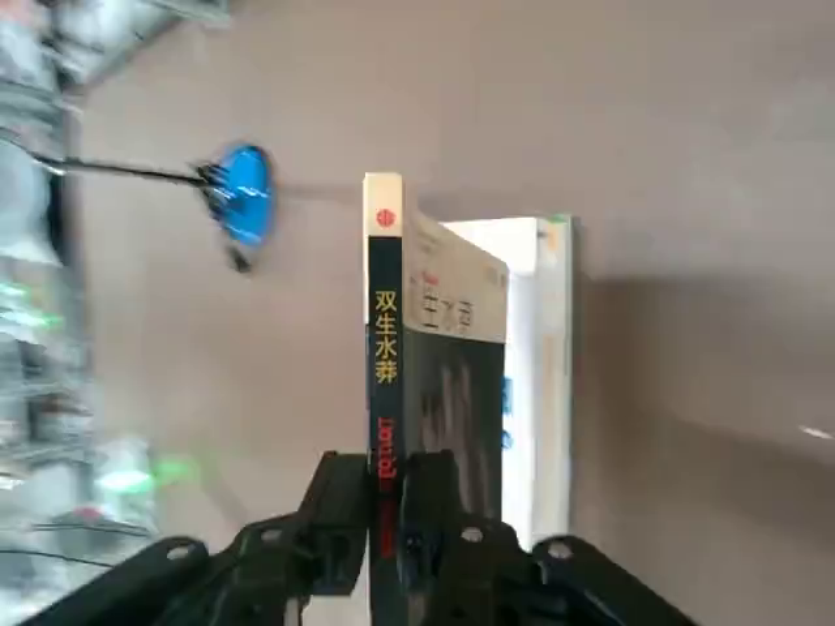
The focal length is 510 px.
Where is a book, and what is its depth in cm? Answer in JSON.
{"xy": [535, 247], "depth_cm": 32.5}
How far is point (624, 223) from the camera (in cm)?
32.9
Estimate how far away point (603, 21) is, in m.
0.328
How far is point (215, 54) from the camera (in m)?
0.759
